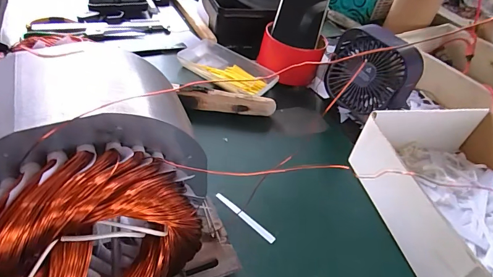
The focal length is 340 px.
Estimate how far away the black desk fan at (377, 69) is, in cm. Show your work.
Opposite edges: (397, 35), (353, 116)
Actual size ~ 13.2 cm
Size in pixels = sqrt((397 - 353)**2 + (116 - 35)**2) = 92 px
Distance from the camera = focal length * actual size / size in pixels = 340 * 13.2 / 92 = 48.8 cm
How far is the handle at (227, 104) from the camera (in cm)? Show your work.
Opposite edges: (179, 97), (276, 107)
Actual size ~ 13.7 cm
Size in pixels = sqrt((276 - 179)**2 + (107 - 97)**2) = 98 px
Distance from the camera = focal length * actual size / size in pixels = 340 * 13.7 / 98 = 47.5 cm
